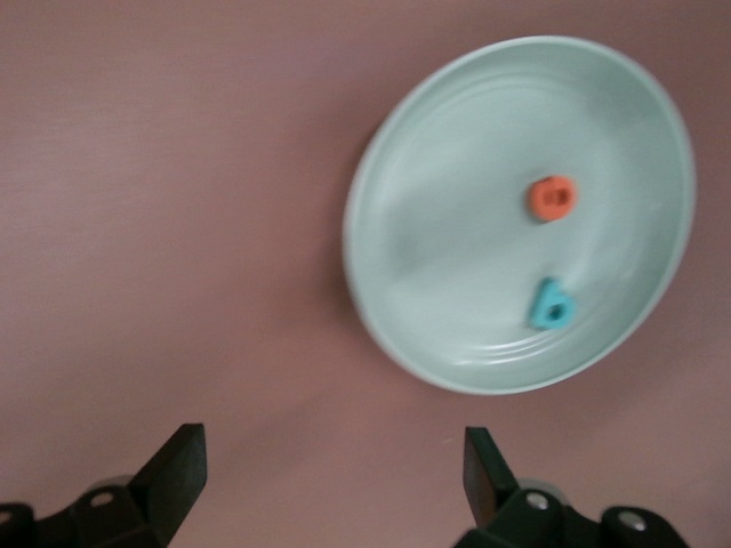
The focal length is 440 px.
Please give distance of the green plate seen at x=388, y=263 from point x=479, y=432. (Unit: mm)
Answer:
It's about 128 millimeters.
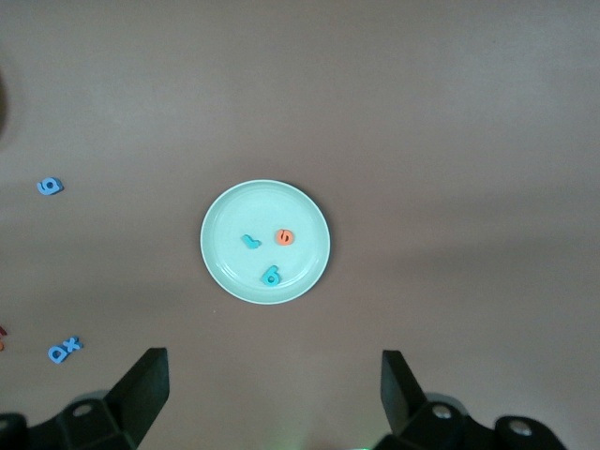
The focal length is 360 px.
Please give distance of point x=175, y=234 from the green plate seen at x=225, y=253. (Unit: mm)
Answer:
It's about 87 millimeters.
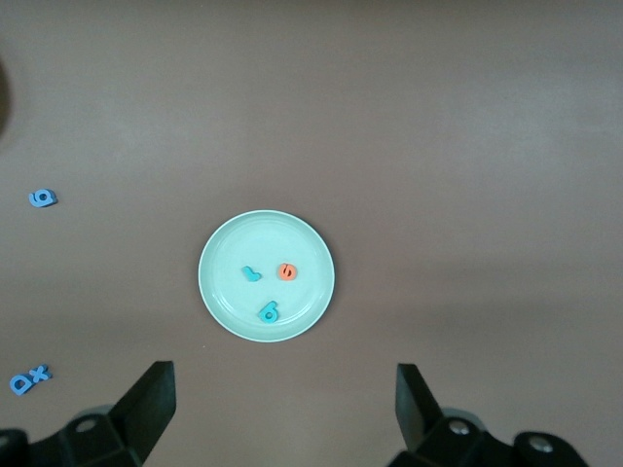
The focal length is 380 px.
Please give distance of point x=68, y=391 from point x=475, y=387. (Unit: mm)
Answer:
It's about 655 millimeters.
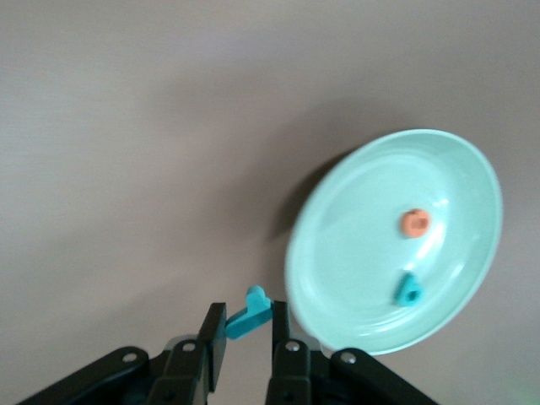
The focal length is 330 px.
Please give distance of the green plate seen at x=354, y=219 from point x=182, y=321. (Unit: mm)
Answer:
It's about 161 millimeters.
